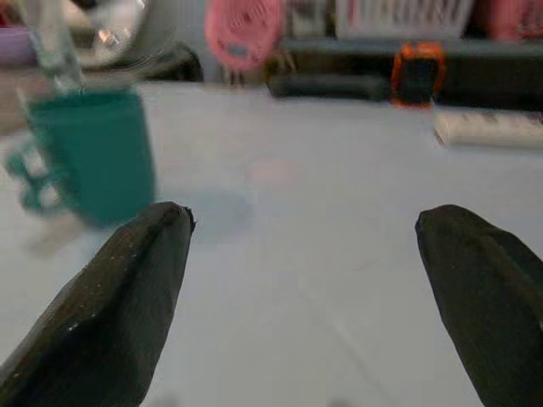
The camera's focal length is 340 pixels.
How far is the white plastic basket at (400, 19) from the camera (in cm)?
55.0
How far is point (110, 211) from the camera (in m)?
0.262
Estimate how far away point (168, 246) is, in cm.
8.2
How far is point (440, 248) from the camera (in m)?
0.089
